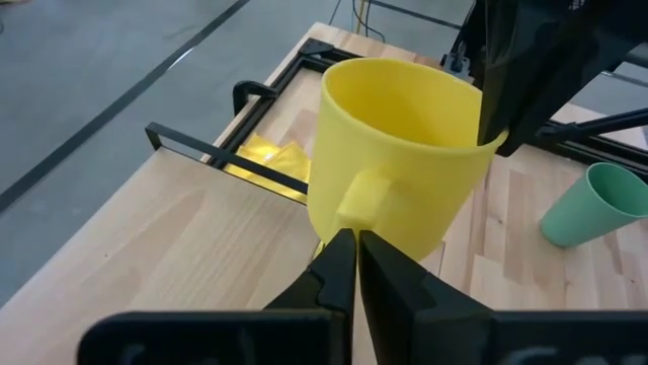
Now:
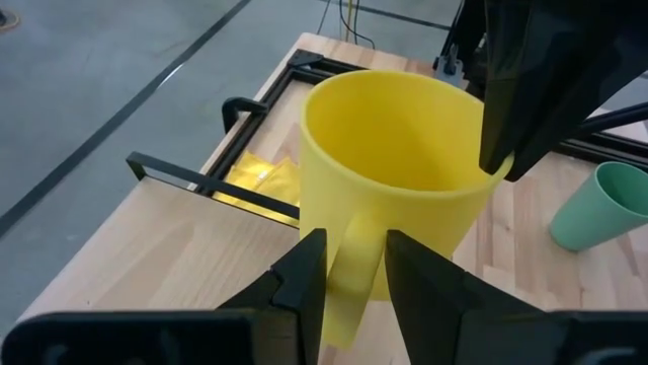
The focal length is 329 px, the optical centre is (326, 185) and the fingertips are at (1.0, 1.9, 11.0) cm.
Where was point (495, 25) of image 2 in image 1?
[492, 20]
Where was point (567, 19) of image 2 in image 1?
[550, 13]
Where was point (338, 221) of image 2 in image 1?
[346, 178]
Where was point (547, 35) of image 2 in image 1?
[534, 26]
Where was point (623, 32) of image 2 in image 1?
[600, 25]
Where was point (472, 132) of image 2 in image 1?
[472, 117]
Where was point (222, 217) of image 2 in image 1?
[232, 188]
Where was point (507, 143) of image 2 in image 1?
[501, 119]
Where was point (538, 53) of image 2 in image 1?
[526, 40]
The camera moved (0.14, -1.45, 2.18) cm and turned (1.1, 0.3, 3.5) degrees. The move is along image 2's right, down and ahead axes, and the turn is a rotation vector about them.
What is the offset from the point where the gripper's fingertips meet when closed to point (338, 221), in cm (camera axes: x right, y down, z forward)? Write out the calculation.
In image 1: (346, 178)
Lens distortion: small
Without the rotation = (346, 178) rotated by (-1.1, -0.3, -3.5) degrees = (344, 183)
Shift in y = 183 - 221 = -38 px
Pixels from centre = 183 - 185 = -2 px
Depth = (focal length * move down - pixels from centre * move ahead) / shift = (329 * (-1.45) - (-2) * 2.18) / (-38) = (-477.05 - (-4.36)) / (-38) = -472.69 / (-38) = 12.4 cm
Right of the camera = (x - centre x) * depth / focal length = (338 - 326) * 12.4 / 329 = 0.5 cm
Down from the camera = (y - centre y) * depth / focal length = (221 - 185) * 12.4 / 329 = 1.4 cm
Offset = (right, down, depth) - fingertips = (0.5, 1.4, 12.4) - (1.0, 1.9, 11.0) = (-0.5, -0.5, 1.4) cm
Between the fingers? no
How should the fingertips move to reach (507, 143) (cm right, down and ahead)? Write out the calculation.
In image 1: (501, 119)
Lens distortion: small
Without the rotation = (501, 119) rotated by (-1.1, -0.3, -3.5) degrees = (494, 115)
Shift in y = 115 - 143 = -28 px
Pixels from centre = 115 - 185 = -70 px
Depth = (focal length * move down - pixels from centre * move ahead) / shift = (329 * (-1.45) - (-70) * 2.18) / (-28) = (-477.05 - (-152.6)) / (-28) = -324.45 / (-28) = 11.6 cm
Right of the camera = (x - centre x) * depth / focal length = (507 - 326) * 11.6 / 329 = 6.4 cm
Down from the camera = (y - centre y) * depth / focal length = (143 - 185) * 11.6 / 329 = -1.5 cm
Offset = (right, down, depth) - fingertips = (6.4, -1.5, 11.6) - (1.0, 1.9, 11.0) = (5.4, -3.4, 0.6) cm
Between the fingers? no
